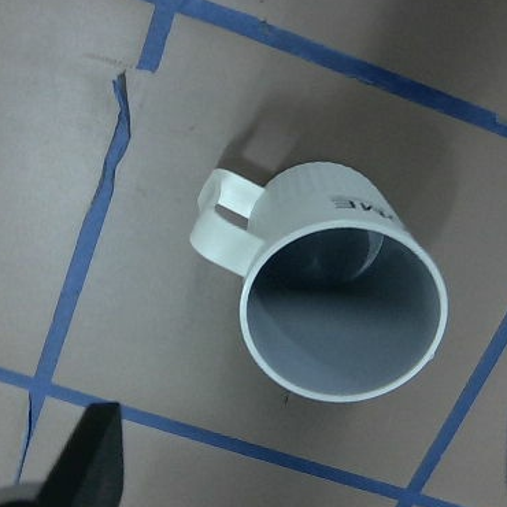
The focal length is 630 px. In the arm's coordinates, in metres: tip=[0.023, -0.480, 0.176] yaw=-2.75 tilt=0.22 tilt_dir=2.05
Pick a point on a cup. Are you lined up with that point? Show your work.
Cup: at (344, 298)
Where the gripper would land: (277, 188)
Error right in the image ≈ 0.034 m
Error up in the image ≈ -0.054 m
Image right, in the arm's axes = (cos(yaw), sin(yaw)) = (cos(-2.75), sin(-2.75)) = (-0.924, -0.382)
Image up, in the arm's axes = (-sin(yaw), cos(yaw)) = (0.382, -0.924)
Move = error right · image right + error up · image up = 0.034 · (-0.924, -0.382) + (-0.054) · (0.382, -0.924) = (-0.052, 0.037) m
New position = tip + move = (0.023, -0.480) + (-0.052, 0.037) = (-0.029, -0.443) m
Distance to move = √((-0.052)² + 0.037²) = 0.064 m
Lined up (within 0.02 m)? 0.064 ≥ 0.02, so no
